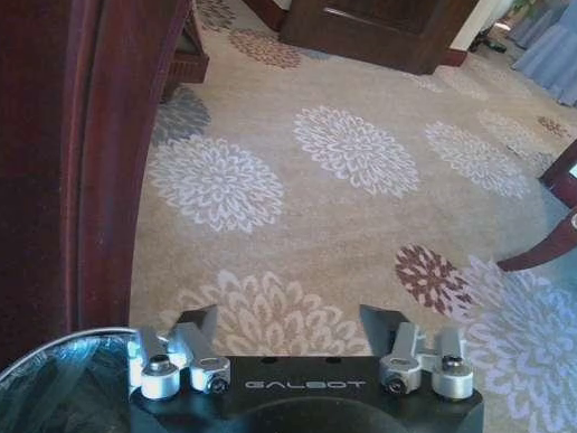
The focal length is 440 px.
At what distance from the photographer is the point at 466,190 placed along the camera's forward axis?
147.9cm

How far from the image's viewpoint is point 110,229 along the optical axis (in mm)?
426

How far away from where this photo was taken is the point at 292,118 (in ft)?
4.54

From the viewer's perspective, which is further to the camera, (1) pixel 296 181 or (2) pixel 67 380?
(1) pixel 296 181

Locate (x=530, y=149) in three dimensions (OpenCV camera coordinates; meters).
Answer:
(1.078, -0.300, 1.989)

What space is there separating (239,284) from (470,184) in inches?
39.88

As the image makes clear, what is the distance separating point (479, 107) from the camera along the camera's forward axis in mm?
2154

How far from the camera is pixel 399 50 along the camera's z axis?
2.03 metres

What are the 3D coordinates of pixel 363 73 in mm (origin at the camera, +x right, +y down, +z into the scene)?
(325, -619, 1903)

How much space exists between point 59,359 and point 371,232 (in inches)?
33.39

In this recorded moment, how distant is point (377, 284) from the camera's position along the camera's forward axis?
39.02 inches

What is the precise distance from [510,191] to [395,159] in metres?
0.48

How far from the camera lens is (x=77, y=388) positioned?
0.43m

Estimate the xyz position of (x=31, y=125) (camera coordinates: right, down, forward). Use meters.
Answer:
(-0.412, -0.146, 0.682)

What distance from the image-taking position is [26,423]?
39.3 cm

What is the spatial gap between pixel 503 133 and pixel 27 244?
1977 millimetres

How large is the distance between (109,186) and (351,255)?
715 millimetres

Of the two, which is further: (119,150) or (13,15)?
(13,15)

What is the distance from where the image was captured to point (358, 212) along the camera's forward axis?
3.813 feet

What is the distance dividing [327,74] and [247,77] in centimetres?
41.3

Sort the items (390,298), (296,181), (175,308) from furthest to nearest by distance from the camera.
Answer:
(296,181) > (390,298) > (175,308)

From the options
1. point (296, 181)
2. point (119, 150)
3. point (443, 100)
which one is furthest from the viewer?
point (443, 100)
